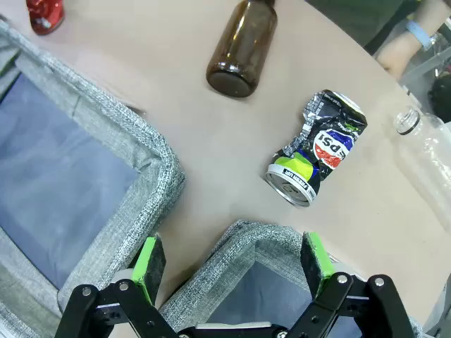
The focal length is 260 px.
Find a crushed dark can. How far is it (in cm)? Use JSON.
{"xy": [317, 148], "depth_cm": 24.2}
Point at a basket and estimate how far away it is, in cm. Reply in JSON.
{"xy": [242, 236], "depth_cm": 17.9}
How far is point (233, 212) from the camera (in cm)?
26.2
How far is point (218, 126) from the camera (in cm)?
27.2
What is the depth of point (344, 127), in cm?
24.9
